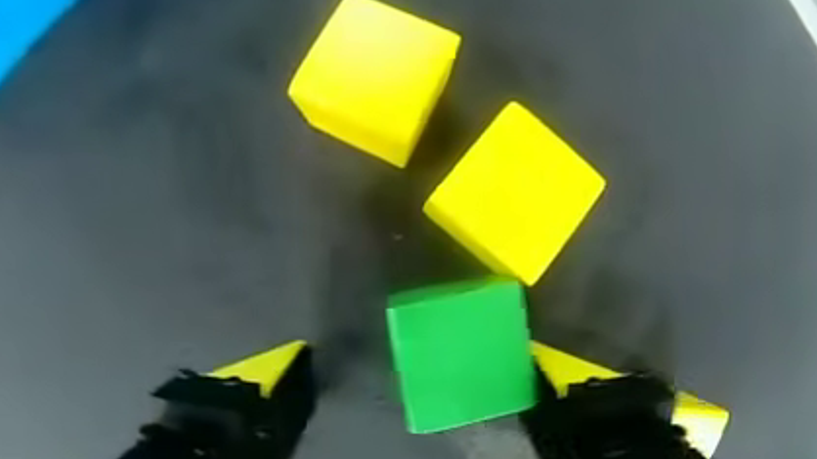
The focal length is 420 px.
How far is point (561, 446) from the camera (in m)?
0.070
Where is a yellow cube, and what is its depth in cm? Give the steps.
Location: (515, 200)
Edges: (467, 154), (567, 238)
Span in the image = √((567 − 467)² + (238 − 154)²) = 131 px
True span ≈ 2.8 cm
Depth = focal length × true span ÷ span in the image = 420 × 2.8 ÷ 131 = 9.0 cm
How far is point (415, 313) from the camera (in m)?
0.081
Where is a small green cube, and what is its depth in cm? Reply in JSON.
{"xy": [458, 333], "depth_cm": 8.1}
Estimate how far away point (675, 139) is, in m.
0.115
